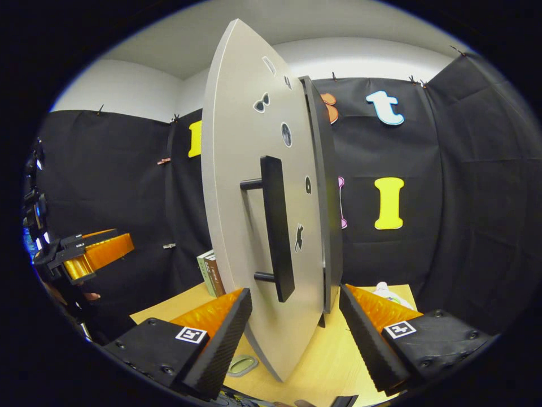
nearest pick (the spot at [271, 327], the black bar handle @ [275, 226]) ... the black bar handle @ [275, 226]
the spot at [298, 81] depth ... 40.6 cm
the spot at [166, 266] vs the spot at [326, 188] closest ... the spot at [326, 188]
the spot at [164, 144] depth ... 119.7 cm
the spot at [244, 118] distance from viewpoint ... 17.8 cm
the black bar handle @ [275, 226] / the spot at [266, 298] distance ... 10.7 cm
